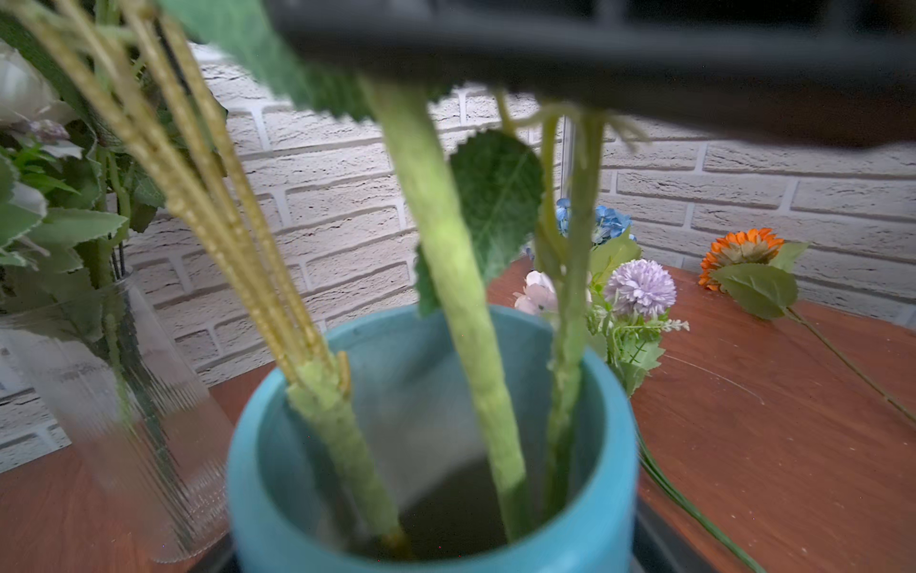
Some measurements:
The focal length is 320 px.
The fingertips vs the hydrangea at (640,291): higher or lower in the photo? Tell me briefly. In the photo, the fingertips appear lower than the hydrangea at (640,291).
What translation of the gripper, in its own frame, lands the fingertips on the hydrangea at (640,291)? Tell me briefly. You'd move 20.4cm to the right, 6.3cm down and 24.6cm forward.
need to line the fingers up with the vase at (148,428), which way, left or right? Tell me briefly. I'm going with left.
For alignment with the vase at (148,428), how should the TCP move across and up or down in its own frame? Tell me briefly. You'd move 20.8cm to the left and 8.7cm down.
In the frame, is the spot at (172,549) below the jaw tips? Yes.
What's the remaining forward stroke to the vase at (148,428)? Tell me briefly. Something like 9.6cm.
